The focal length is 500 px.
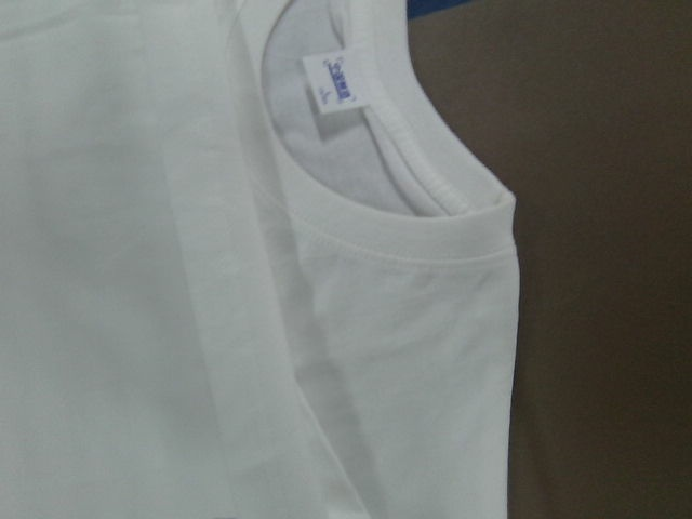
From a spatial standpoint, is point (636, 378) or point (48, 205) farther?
point (48, 205)

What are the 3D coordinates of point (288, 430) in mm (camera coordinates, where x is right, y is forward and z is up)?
(-27, 229, -79)

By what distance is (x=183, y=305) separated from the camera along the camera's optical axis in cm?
23.6

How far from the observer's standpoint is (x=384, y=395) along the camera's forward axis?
0.228 m

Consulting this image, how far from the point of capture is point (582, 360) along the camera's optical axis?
22.5 cm

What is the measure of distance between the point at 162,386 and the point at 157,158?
110mm

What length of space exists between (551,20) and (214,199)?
18.5 centimetres

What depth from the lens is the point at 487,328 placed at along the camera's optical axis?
227mm

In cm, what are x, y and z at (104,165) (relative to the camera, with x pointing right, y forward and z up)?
(-12.0, 24.7, 4.6)

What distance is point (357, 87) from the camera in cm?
24.2

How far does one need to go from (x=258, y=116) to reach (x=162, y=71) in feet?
0.185

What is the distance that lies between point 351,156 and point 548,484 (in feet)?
0.571

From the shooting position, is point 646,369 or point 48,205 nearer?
point 646,369

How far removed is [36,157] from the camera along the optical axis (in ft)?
0.826

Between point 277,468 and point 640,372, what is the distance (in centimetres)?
16.9

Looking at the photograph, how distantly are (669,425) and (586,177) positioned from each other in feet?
0.381

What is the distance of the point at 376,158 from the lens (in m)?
0.240

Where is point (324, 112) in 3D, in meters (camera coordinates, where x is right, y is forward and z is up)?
(-0.011, 0.241, 0.070)

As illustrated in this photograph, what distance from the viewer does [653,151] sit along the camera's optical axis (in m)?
0.231

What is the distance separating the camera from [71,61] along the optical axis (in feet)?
0.843
